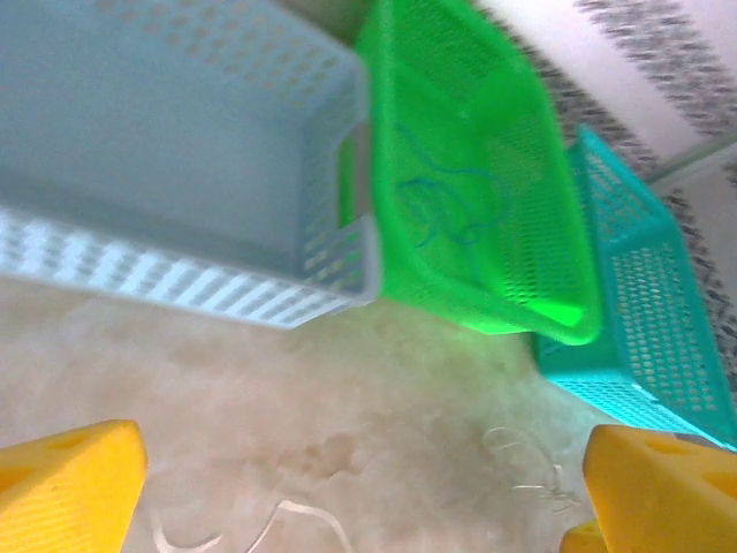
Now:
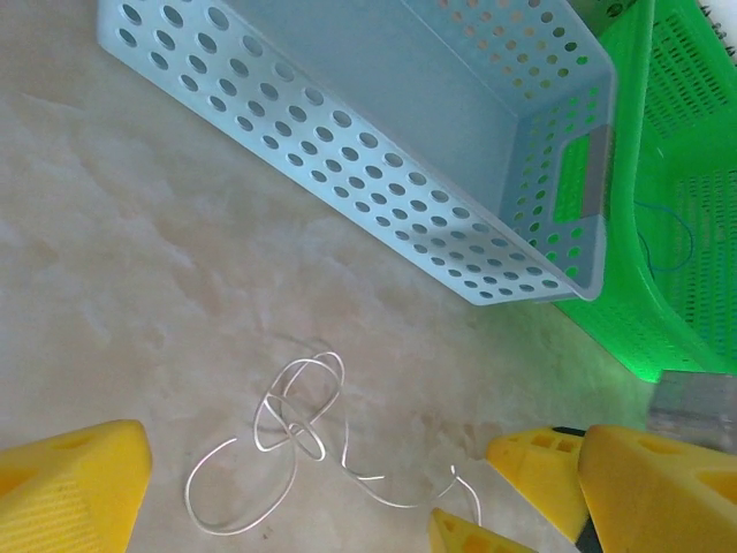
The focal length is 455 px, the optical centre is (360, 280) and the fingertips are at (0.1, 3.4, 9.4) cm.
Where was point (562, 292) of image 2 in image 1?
[343, 301]
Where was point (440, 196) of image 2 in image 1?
[172, 256]
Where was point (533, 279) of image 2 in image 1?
[312, 298]
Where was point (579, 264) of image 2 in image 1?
[358, 268]
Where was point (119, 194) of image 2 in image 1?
out of view
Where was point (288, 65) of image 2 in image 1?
out of view
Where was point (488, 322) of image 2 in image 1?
[310, 339]
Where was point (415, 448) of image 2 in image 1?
[253, 495]
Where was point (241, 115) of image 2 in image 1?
out of view
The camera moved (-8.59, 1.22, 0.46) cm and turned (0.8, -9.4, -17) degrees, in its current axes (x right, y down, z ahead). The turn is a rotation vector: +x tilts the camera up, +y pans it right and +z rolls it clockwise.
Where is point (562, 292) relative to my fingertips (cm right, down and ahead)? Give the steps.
Match in image 1: (343, 301)
Lens distortion: small
With the camera's turn undone = (343, 301) rotated by (-0.8, 9.4, 17) degrees = (410, 313)
Parallax in x = 410 - 562 = -152 px
Pixels from centre = 410 - 360 = 50 px
Depth = (focal length · move right - pixels from centre · move ahead) / parallax = (455 · (-8.59) - 50 · 0.46) / (-152) = (-3908.45 - 23) / (-152) = -3931.45 / (-152) = 25.9 cm
Right of the camera = (x - centre x) · depth / focal length = (562 - 360) · 25.9 / 455 = 11.5 cm
Down from the camera = (y - centre y) · depth / focal length = (292 - 280) · 25.9 / 455 = 0.7 cm
Offset = (right, down, depth) - fingertips = (11.5, 0.7, 25.9) - (0.1, 3.4, 9.4) = (11.4, -2.7, 16.5) cm
Between the fingers? no
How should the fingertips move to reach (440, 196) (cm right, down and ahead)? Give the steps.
Match in image 1: (172, 256)
Lens distortion: small
With the camera's turn undone = (172, 256) rotated by (-0.8, 9.4, 17) degrees = (267, 223)
Parallax in x = 267 - 440 = -173 px
Pixels from centre = 267 - 360 = -93 px
Depth = (focal length · move right - pixels from centre · move ahead) / parallax = (455 · (-8.59) - (-93) · 0.46) / (-173) = (-3908.45 - (-42.78)) / (-173) = -3865.67 / (-173) = 22.3 cm
Right of the camera = (x - centre x) · depth / focal length = (440 - 360) · 22.3 / 455 = 3.9 cm
Down from the camera = (y - centre y) · depth / focal length = (196 - 280) · 22.3 / 455 = -4.1 cm
Offset = (right, down, depth) - fingertips = (3.9, -4.1, 22.3) - (0.1, 3.4, 9.4) = (3.8, -7.5, 12.9) cm
Between the fingers? no
